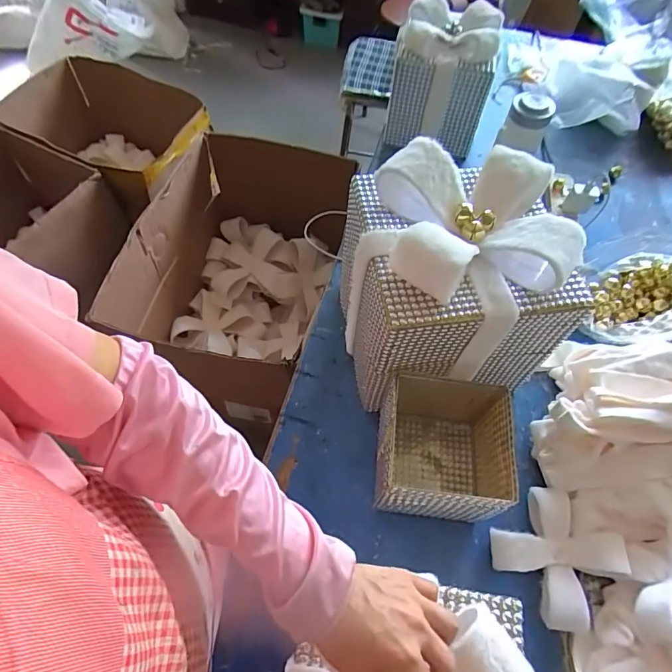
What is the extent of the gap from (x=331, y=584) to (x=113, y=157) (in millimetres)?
2320

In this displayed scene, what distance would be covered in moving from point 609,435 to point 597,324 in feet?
0.967

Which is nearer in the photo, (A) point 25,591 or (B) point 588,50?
(A) point 25,591

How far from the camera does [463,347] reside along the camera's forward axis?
24.09 inches

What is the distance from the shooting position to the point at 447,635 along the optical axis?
0.371 meters

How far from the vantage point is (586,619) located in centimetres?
58.3

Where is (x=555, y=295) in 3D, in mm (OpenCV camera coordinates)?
(274, -50, 560)

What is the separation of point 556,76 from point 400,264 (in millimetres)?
1406

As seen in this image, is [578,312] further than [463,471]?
No

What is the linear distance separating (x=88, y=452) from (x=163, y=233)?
1.088m

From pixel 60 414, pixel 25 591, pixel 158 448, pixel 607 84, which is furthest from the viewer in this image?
pixel 607 84

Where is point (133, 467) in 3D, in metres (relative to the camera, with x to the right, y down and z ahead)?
(-0.153, 0.100, 0.339)

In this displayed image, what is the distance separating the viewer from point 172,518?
1.422 feet

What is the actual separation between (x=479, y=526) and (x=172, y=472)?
498mm

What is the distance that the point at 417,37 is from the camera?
3.650 ft

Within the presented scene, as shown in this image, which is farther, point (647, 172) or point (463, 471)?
point (647, 172)

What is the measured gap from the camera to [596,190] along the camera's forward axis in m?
1.073

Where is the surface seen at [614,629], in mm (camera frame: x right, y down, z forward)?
(365, 385, 589)

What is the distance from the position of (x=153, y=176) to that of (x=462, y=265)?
53.52 inches

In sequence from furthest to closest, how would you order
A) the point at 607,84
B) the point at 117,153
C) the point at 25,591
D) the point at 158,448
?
the point at 117,153
the point at 607,84
the point at 158,448
the point at 25,591

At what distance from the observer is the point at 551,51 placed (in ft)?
6.303

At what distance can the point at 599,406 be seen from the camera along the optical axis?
65.0 cm

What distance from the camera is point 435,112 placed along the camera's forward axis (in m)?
1.303
